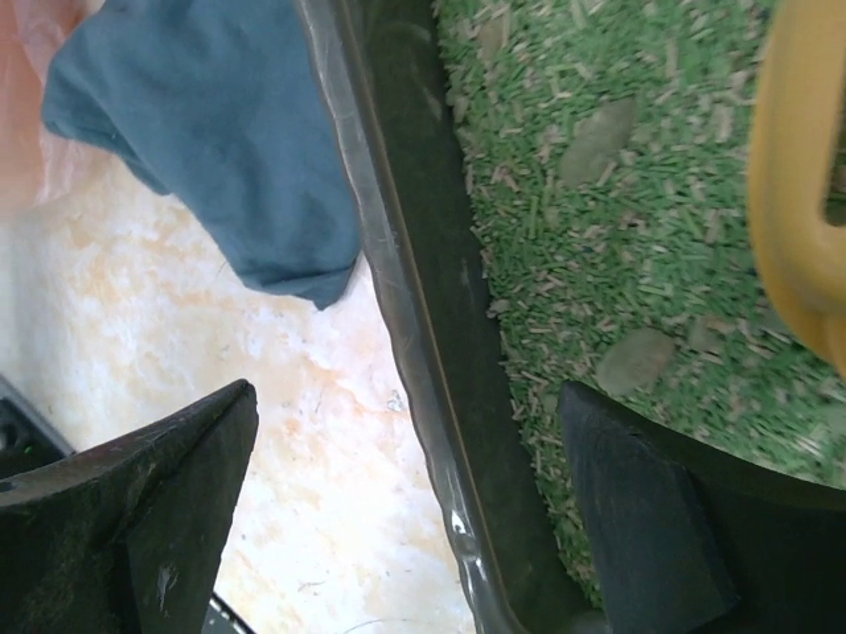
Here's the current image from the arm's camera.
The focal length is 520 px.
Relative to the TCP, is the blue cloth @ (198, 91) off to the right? No
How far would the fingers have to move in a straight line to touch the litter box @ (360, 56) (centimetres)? 8.7 centimeters
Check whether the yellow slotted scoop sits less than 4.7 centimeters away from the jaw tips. No
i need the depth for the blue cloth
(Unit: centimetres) 23.7 centimeters
